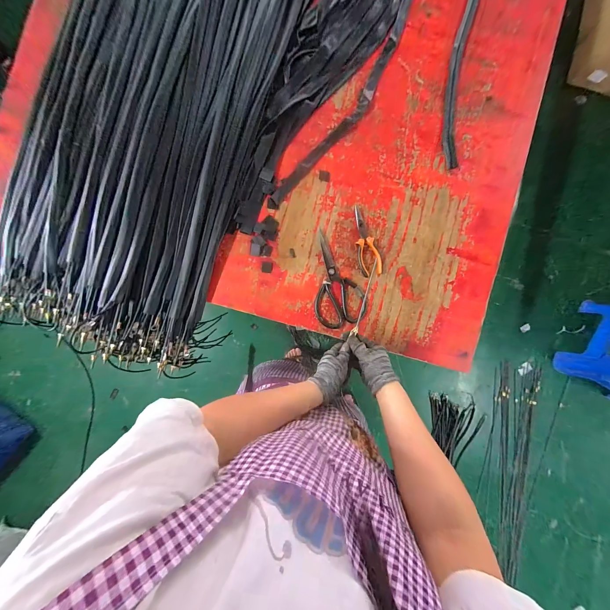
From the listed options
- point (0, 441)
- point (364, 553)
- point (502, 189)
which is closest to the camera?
point (364, 553)

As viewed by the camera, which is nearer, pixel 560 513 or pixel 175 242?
pixel 175 242

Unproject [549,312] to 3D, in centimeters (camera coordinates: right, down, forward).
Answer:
(126.7, 3.8, 138.3)

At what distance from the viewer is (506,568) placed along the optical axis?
1.357 meters

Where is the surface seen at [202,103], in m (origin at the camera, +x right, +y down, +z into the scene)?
(-0.226, -0.444, 0.587)

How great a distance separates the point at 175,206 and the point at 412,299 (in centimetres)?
57.6

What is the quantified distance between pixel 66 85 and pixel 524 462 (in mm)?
2300

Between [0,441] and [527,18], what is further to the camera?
[0,441]

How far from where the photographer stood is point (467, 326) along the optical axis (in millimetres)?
638

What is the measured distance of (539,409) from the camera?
4.530 ft

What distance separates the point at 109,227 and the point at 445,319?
0.780 m

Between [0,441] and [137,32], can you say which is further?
[0,441]

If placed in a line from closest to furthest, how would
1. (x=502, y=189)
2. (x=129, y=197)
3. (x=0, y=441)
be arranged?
(x=129, y=197)
(x=502, y=189)
(x=0, y=441)

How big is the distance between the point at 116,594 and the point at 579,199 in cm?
234.6

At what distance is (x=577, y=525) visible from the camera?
54.03 inches

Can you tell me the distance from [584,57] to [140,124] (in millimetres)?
2176

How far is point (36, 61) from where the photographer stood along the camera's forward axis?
2.348 feet

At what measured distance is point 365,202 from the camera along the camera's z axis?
0.635 metres

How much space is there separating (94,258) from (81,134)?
0.968 feet

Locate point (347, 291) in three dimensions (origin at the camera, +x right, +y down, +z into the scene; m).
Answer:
(0.100, -0.031, 0.621)

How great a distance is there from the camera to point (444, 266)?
2.085 ft

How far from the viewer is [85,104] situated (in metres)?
0.612

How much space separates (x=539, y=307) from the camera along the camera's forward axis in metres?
1.398
